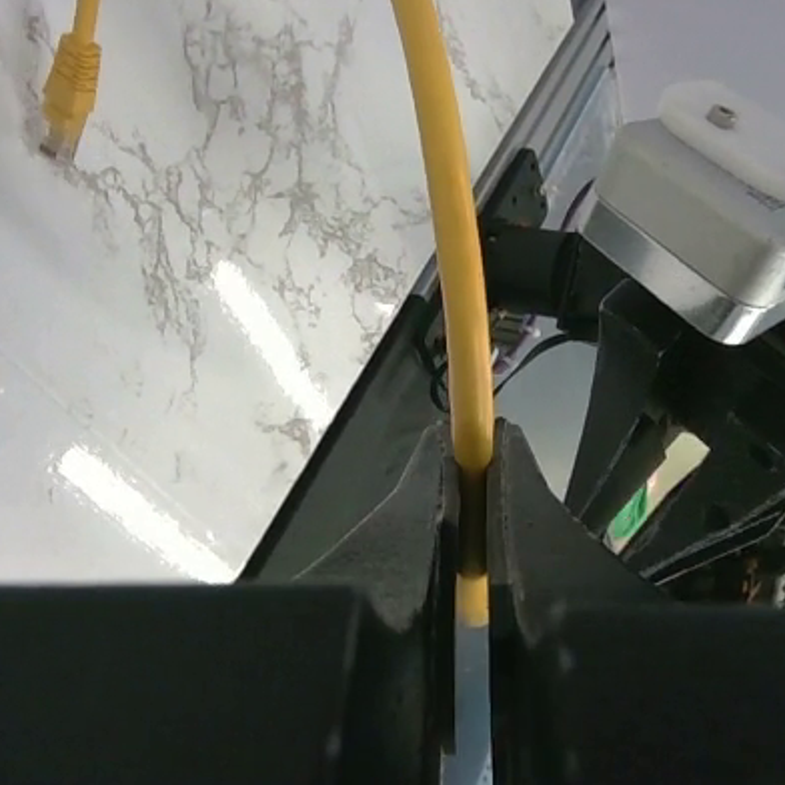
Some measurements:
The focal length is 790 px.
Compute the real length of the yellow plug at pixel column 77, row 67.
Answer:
In real life, the yellow plug at pixel column 77, row 67 is about 4.2 cm long.
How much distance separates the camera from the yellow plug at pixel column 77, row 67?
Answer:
In camera coordinates, the yellow plug at pixel column 77, row 67 has a depth of 26.4 cm.
